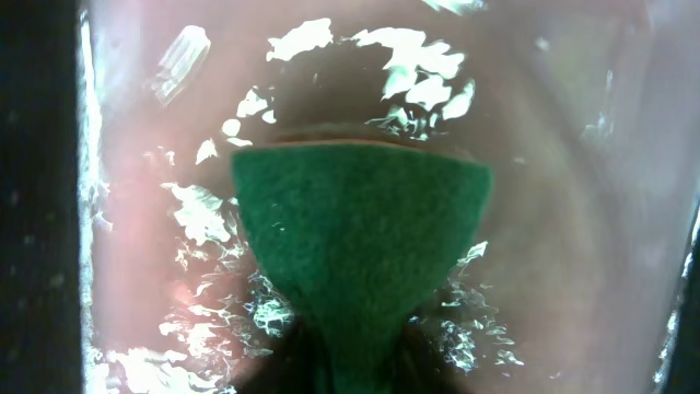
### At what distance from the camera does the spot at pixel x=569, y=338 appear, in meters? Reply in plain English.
Relative to the camera, the spot at pixel x=569, y=338 sits at a depth of 0.10 meters.

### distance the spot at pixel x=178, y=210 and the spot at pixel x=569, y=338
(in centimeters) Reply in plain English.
A string stretched from the spot at pixel x=178, y=210 to the spot at pixel x=569, y=338 would measure 12 centimeters.

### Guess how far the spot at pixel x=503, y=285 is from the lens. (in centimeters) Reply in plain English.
The spot at pixel x=503, y=285 appears at a camera distance of 10 centimeters.

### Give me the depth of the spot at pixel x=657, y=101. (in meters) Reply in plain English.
The spot at pixel x=657, y=101 lies at roughly 0.09 meters from the camera.

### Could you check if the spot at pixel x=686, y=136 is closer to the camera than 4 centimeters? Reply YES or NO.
NO

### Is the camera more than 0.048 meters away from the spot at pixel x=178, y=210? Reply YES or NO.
YES

